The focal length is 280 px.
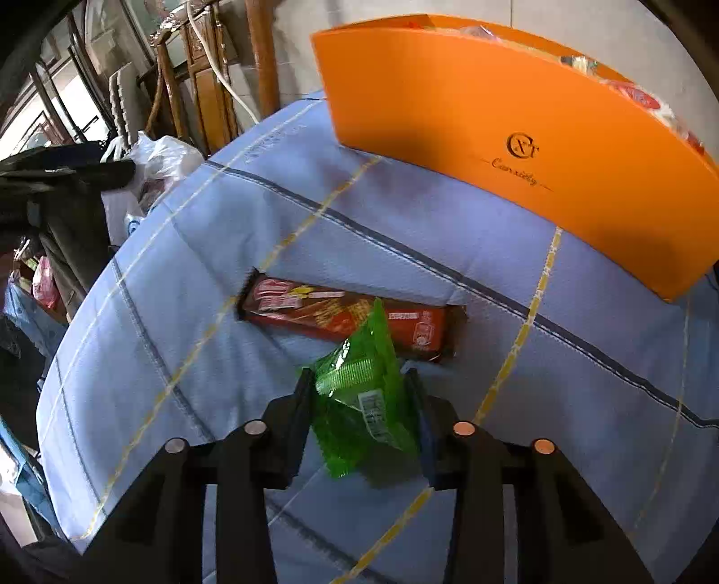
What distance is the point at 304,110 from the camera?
0.29 m

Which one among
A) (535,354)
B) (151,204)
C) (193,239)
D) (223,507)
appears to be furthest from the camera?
(151,204)

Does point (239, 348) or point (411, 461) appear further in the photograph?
point (239, 348)

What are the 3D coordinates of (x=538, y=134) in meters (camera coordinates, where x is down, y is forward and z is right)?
(-0.103, 0.117, 0.107)

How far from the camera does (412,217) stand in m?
0.18

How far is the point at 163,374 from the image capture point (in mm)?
154

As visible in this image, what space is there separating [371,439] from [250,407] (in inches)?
2.82

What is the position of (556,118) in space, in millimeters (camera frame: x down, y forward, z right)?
(-106, 100, 111)

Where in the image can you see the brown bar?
(342, 314)

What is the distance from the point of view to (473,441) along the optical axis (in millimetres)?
69

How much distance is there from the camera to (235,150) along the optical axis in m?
0.27

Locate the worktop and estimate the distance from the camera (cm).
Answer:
(180,314), 17.4 cm

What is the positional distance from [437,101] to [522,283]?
0.13 m

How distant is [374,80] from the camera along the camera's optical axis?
0.15m

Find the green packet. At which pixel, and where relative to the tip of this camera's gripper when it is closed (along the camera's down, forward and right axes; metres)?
(366, 404), offset (0.002, -0.028, 0.001)

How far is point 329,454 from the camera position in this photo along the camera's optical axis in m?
0.11

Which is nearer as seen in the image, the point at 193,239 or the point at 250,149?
the point at 193,239

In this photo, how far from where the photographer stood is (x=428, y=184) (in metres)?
0.20

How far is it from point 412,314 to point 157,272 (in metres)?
0.22

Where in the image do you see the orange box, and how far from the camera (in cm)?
(517, 148), 13.6 cm

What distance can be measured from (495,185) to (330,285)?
141mm
